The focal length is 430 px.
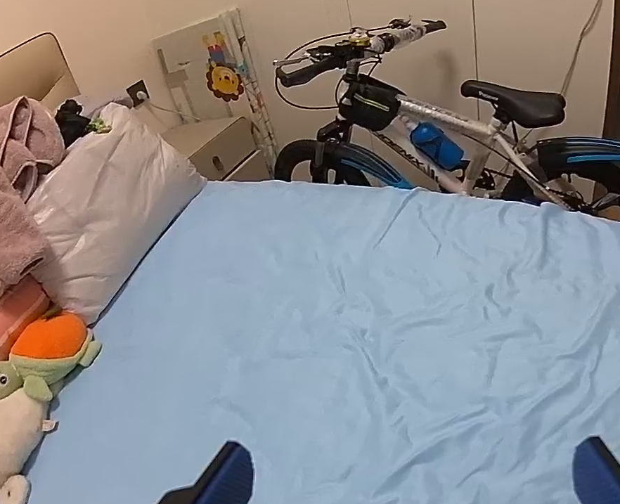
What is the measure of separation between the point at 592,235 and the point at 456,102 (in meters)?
0.800

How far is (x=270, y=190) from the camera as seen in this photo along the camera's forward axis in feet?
3.240

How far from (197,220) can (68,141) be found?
36.7 centimetres

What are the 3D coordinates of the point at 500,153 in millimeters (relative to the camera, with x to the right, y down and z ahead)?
(460, -262, 993)

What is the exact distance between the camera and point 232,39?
1.459 meters

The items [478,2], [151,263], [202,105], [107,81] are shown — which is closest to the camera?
[151,263]

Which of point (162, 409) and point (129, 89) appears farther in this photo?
point (129, 89)

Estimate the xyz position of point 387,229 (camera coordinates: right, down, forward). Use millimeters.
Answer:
(136, -41, 760)

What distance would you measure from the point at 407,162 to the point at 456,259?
599 mm

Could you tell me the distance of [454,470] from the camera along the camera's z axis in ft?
1.314

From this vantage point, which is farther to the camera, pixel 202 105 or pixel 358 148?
pixel 202 105

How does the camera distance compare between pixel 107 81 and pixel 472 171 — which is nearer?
pixel 472 171

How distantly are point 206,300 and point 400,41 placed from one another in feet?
2.408

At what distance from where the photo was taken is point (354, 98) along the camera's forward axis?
104.5cm

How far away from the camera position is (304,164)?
1.401 m

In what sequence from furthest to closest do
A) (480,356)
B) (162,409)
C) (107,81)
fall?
(107,81)
(162,409)
(480,356)

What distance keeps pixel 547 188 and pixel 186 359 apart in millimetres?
920

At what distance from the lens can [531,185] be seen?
0.986 meters

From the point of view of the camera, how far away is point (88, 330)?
78.2 centimetres

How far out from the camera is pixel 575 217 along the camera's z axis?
25.94 inches

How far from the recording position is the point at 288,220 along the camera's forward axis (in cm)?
87.3

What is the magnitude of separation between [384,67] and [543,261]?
0.968 metres

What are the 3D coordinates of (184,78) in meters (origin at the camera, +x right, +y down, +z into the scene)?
(-0.540, -0.716, 1.629)
